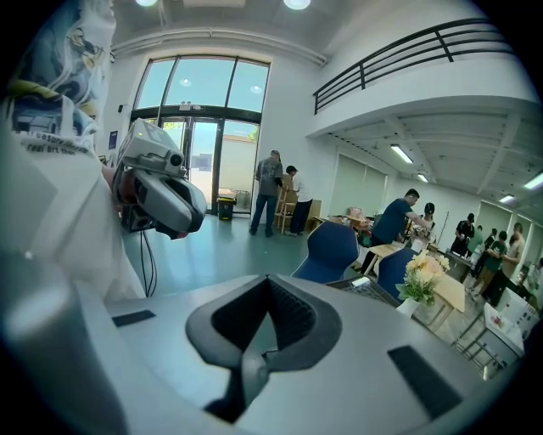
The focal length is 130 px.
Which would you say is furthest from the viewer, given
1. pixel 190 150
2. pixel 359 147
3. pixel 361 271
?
pixel 359 147

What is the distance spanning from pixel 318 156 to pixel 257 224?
2534 millimetres

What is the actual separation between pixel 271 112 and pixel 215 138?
151.7cm

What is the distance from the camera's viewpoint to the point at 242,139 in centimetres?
295.1

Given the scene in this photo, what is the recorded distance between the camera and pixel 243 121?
279.8cm

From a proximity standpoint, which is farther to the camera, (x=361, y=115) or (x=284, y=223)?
(x=284, y=223)

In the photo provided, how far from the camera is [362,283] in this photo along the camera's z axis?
59.4 cm

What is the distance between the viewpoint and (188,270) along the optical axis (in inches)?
54.98

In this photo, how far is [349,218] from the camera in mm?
3651

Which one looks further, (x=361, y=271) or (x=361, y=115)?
(x=361, y=271)

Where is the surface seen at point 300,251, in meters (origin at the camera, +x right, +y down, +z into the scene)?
(0.551, 0.665, 2.231)

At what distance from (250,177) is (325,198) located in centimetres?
229.5

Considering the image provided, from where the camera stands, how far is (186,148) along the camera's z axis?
2.622m

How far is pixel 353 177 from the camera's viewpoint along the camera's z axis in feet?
12.632

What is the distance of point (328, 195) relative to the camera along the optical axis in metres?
3.741

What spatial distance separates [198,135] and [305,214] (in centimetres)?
319.0

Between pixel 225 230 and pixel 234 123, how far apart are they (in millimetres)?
2627

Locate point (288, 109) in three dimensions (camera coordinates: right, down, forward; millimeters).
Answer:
(454, -2664, 2710)

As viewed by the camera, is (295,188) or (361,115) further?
(295,188)

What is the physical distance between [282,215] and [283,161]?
4.621 ft

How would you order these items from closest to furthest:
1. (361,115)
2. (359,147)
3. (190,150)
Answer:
(361,115) → (190,150) → (359,147)

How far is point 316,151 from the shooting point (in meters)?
3.234

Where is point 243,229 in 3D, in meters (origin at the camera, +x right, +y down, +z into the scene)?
(-0.572, 0.340, 2.746)
